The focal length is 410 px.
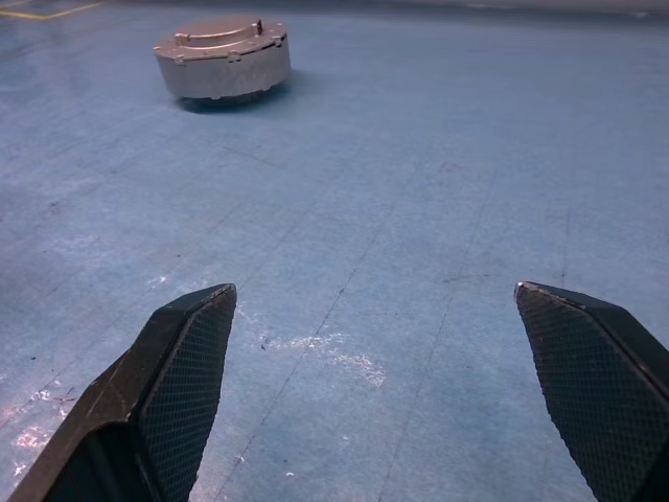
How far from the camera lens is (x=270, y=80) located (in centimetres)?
32.9

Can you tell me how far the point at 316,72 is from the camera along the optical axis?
1.225 ft

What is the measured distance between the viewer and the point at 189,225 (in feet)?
0.732

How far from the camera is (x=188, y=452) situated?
0.241 ft

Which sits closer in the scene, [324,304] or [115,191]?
[324,304]

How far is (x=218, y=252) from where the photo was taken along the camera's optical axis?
0.204m

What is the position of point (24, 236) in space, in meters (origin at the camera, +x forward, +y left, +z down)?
(0.224, 0.165, -0.008)

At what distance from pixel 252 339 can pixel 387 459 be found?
6.7 centimetres

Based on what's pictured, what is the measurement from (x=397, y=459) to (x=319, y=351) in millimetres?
47

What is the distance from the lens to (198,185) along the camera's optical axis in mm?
253

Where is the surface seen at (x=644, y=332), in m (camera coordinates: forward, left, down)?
(0.071, -0.055, 0.014)

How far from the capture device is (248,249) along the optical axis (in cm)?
20.3

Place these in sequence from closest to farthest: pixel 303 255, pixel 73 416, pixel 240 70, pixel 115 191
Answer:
pixel 73 416 < pixel 303 255 < pixel 115 191 < pixel 240 70

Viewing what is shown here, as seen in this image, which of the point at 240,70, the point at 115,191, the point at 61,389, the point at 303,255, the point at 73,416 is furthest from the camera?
the point at 240,70

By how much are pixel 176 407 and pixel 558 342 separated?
0.247 ft

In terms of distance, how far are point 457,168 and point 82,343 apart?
0.208 metres

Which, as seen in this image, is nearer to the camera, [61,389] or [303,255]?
[61,389]

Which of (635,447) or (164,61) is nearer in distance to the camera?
(635,447)

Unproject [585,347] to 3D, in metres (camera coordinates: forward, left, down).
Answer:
(0.076, -0.048, 0.018)

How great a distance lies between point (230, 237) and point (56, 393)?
98mm

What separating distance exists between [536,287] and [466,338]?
6.4 centimetres

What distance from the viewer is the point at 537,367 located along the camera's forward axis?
94mm

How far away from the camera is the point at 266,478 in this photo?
0.123 metres
